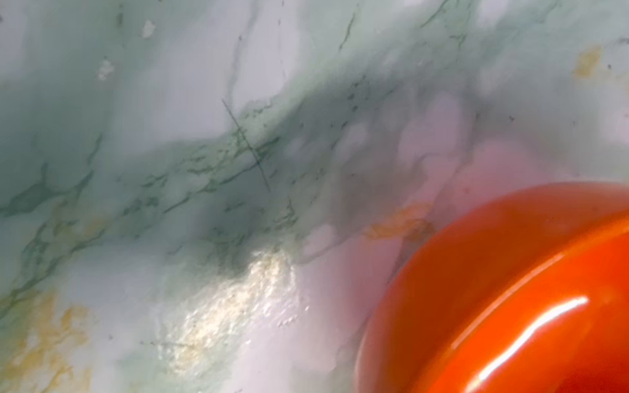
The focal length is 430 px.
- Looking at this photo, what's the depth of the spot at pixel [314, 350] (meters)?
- about 0.137 meters
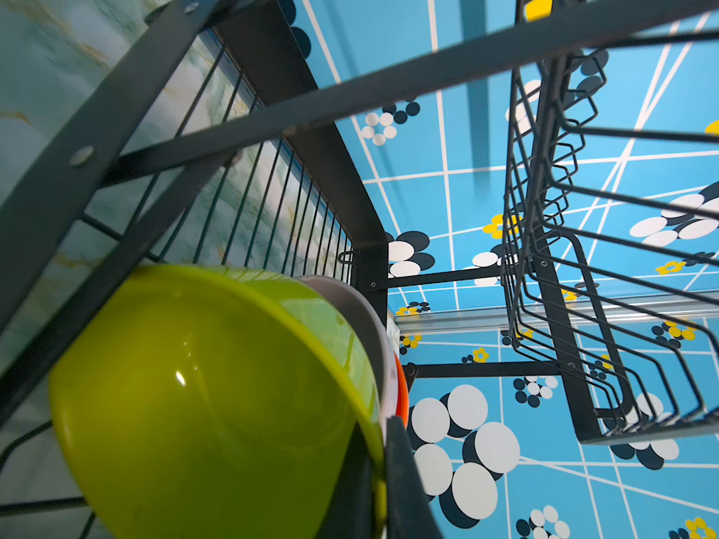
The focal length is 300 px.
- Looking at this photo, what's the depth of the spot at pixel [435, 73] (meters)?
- about 0.065 meters
